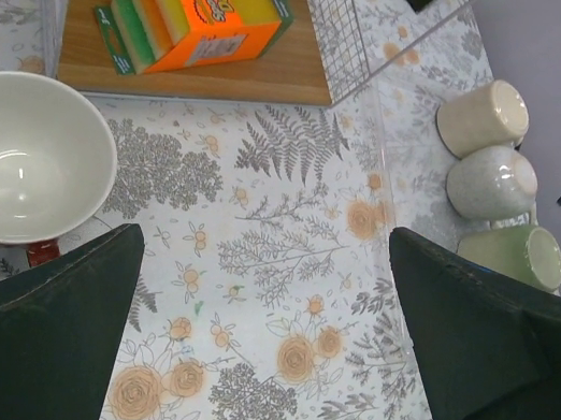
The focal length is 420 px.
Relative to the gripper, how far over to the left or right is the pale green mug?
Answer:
Right by 0.290 metres
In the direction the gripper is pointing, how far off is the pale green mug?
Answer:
0.163 metres
